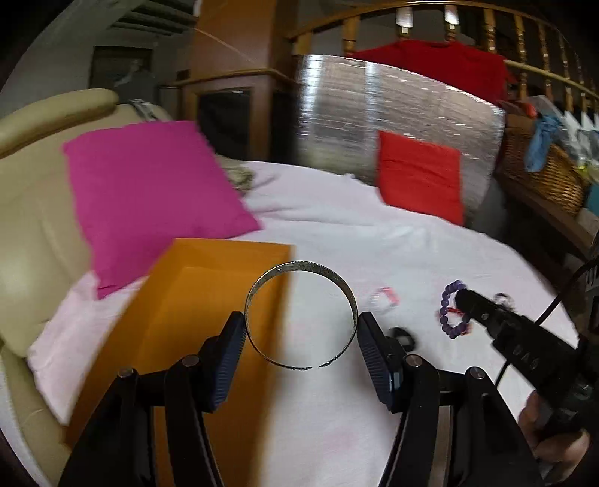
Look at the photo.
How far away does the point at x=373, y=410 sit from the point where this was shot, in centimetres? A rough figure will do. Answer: 20 centimetres
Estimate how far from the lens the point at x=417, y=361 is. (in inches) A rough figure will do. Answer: 3 inches
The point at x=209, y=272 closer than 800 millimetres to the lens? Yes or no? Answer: yes
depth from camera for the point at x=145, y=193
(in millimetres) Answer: 339 millimetres
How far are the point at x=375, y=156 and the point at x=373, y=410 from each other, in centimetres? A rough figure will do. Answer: 101 centimetres
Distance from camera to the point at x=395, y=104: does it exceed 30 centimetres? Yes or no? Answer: yes
